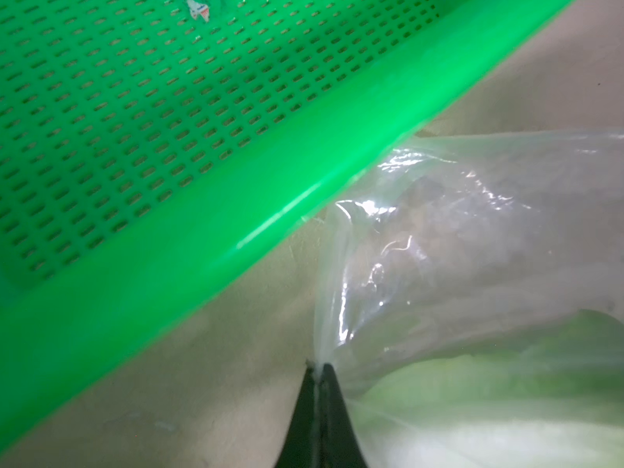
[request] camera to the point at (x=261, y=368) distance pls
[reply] 12.7 centimetres
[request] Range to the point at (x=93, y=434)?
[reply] 11.4 centimetres
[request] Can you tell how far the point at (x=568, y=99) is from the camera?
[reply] 18.0 centimetres
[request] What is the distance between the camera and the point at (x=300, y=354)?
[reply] 13.0 centimetres
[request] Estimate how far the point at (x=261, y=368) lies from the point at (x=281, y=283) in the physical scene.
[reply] 3.8 centimetres
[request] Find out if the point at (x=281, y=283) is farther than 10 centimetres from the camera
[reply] Yes
